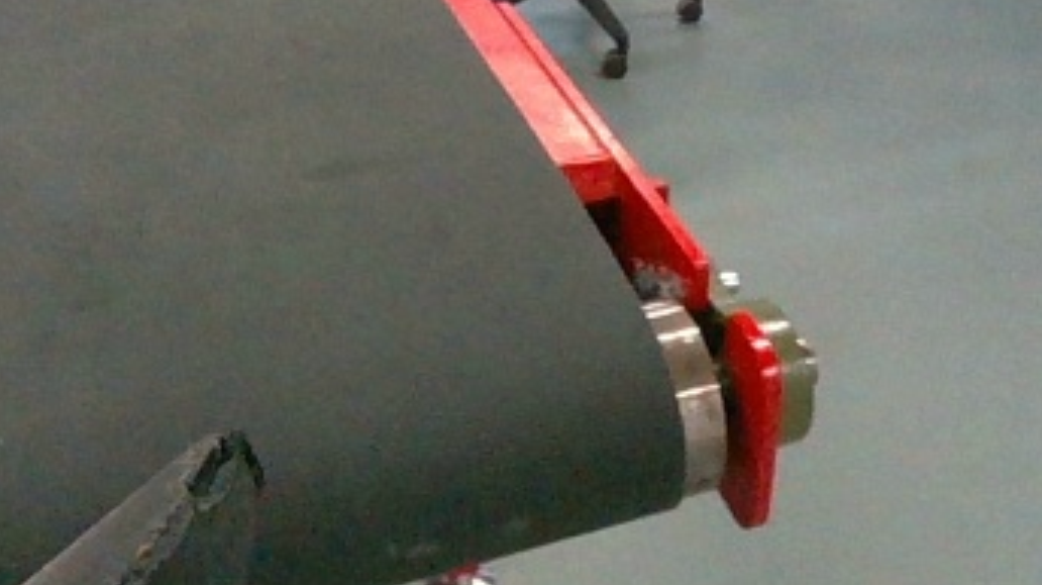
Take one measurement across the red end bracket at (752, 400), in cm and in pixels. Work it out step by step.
Actual size ≈ 9.1 cm
Edge pixels: (752, 313), (752, 525)
Size in pixels = 525 - 313 = 212 px
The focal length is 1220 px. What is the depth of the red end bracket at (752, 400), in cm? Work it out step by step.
Distance from the camera = focal length * actual size / size in pixels = 1220 * 9.1 / 212 = 52.4 cm
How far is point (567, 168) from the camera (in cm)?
61.3
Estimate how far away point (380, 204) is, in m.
0.577
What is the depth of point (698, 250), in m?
0.546
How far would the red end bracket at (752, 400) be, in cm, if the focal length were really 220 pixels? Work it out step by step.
Distance from the camera = focal length * actual size / size in pixels = 220 * 9.1 / 212 = 9.4 cm
